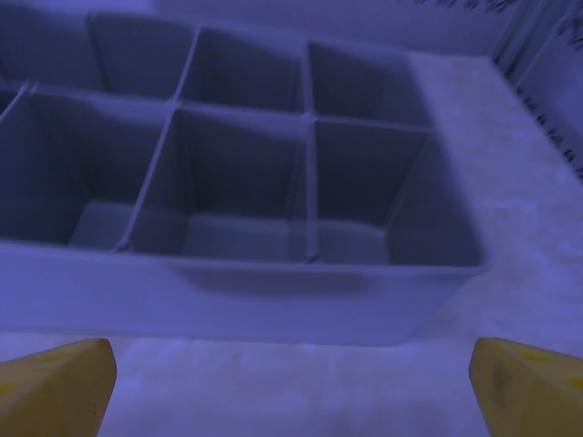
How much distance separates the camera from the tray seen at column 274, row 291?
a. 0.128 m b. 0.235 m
a
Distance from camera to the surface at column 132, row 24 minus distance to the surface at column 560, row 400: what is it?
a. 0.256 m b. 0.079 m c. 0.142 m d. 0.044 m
c
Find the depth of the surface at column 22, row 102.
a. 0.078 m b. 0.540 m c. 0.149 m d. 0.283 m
c
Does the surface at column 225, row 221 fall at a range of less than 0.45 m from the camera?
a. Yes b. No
a
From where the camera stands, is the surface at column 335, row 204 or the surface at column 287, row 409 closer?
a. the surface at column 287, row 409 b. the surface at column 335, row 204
a
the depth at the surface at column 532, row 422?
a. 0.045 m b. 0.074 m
b
